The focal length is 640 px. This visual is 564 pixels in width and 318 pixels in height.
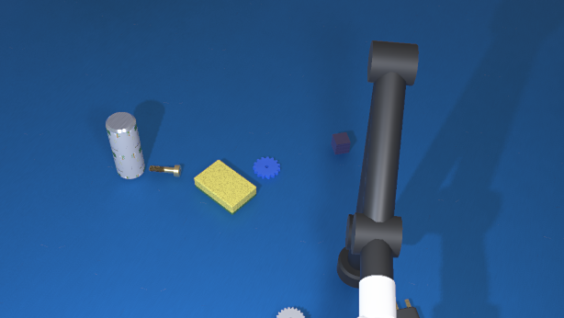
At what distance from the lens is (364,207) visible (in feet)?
2.827

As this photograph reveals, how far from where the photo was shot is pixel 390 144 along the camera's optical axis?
85.5 cm

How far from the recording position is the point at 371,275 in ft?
2.654

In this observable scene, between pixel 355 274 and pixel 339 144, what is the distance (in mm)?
304

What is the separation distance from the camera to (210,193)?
1185mm

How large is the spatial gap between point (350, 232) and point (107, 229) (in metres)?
0.448

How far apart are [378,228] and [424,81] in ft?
2.274

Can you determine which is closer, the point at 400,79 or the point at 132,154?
the point at 400,79

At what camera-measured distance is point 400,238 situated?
2.740 ft

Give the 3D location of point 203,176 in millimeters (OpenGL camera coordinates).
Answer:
(-148, -34, -1201)

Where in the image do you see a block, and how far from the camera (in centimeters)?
(340, 143), 126.6 centimeters

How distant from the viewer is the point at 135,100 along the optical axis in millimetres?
1372

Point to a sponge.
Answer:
(225, 187)

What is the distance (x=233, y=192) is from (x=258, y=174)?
7.9 cm

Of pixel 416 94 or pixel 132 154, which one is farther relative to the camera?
pixel 416 94

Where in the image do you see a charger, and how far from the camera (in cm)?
(408,316), 102.6 cm

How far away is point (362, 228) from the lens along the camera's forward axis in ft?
2.753

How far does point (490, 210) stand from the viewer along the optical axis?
47.40 inches

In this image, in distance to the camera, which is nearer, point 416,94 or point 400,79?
point 400,79

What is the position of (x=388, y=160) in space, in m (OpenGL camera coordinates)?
(0.143, -0.002, -0.852)
